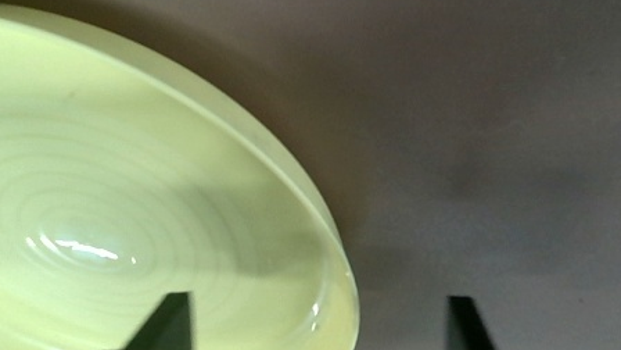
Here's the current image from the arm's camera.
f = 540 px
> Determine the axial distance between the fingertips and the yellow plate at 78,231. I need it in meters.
0.012
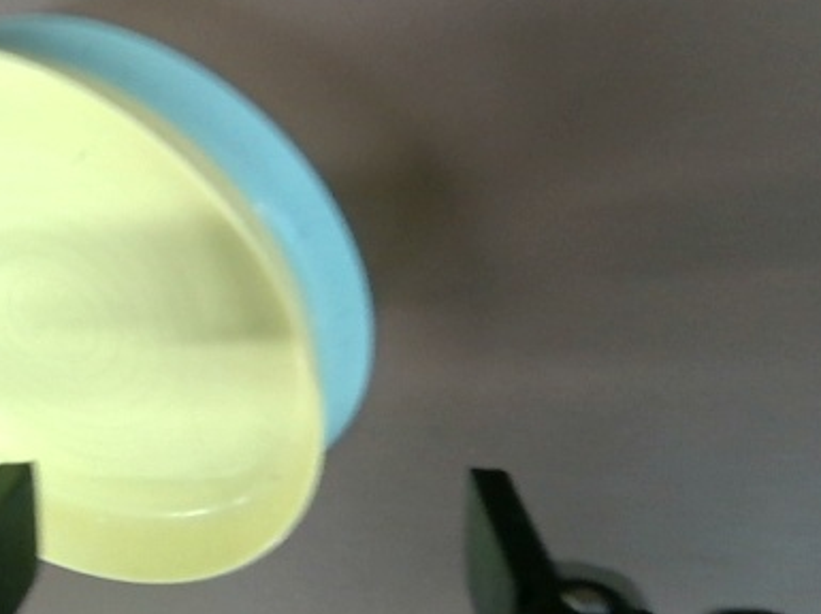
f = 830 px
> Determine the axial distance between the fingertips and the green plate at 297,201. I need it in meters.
0.047
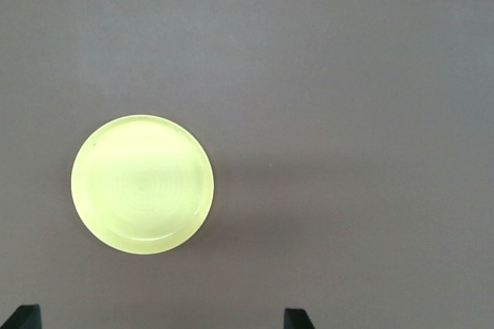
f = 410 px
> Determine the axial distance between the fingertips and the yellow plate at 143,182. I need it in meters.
0.388
